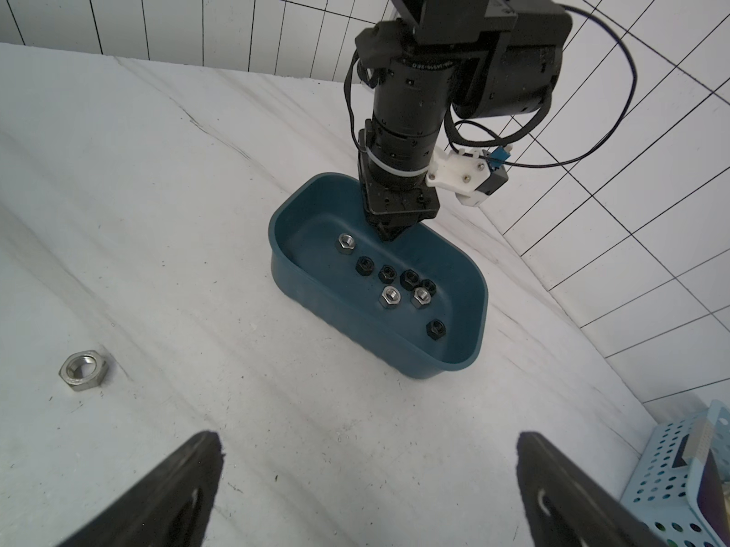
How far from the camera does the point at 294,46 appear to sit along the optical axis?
619mm

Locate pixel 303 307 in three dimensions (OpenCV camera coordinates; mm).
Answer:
(-67, 35, 337)

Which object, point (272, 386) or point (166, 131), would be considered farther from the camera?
point (166, 131)

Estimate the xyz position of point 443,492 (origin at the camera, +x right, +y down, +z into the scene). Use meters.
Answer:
(0.073, 0.190, 0.284)

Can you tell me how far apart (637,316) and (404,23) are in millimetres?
527

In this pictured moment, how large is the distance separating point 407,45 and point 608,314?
1.705ft

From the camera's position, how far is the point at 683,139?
390 millimetres

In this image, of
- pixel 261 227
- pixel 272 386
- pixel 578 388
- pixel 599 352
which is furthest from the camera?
pixel 599 352

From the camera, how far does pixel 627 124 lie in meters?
0.43

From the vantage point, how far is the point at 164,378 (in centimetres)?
25.3

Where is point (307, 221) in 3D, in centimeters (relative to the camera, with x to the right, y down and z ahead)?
(-7.4, -6.3, 39.8)

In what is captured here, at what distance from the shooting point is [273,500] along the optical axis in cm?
23.4

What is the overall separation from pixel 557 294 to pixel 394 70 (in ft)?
1.66

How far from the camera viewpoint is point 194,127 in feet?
1.41

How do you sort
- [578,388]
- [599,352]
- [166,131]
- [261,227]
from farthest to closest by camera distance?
[599,352], [578,388], [166,131], [261,227]

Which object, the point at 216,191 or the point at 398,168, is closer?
the point at 398,168

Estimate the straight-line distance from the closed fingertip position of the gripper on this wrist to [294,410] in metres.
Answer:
0.20

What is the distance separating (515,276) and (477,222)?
11.8 cm

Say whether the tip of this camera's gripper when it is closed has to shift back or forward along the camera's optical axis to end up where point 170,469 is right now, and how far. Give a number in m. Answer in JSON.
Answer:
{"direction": "back", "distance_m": 0.019}

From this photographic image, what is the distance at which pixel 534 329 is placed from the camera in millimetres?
469

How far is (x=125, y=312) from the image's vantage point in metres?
0.27

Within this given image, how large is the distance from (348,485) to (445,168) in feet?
0.88

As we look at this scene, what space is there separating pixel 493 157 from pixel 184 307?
306 mm

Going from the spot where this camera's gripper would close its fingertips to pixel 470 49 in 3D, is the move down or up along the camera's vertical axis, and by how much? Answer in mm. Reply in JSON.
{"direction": "up", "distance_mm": 186}

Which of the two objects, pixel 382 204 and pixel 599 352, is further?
pixel 599 352

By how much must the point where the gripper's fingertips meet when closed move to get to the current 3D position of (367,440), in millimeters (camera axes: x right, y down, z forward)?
(0, 94, 189)

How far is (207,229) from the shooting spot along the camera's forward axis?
346 mm
